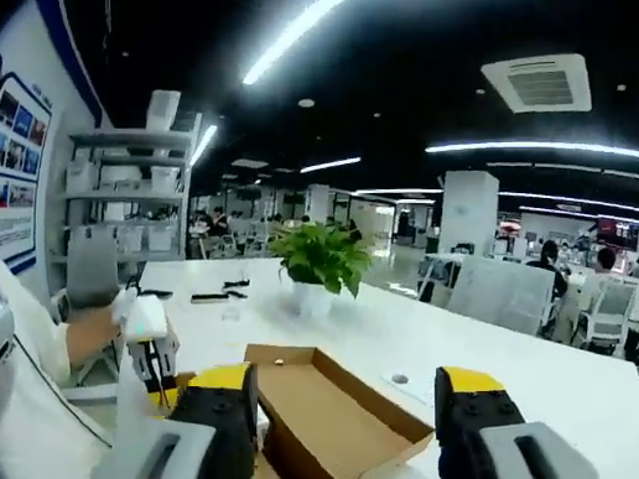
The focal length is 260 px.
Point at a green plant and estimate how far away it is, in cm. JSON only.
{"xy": [321, 254], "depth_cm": 85.1}
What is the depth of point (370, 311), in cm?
102.6
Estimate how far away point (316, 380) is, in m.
0.436
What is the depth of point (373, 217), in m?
5.333
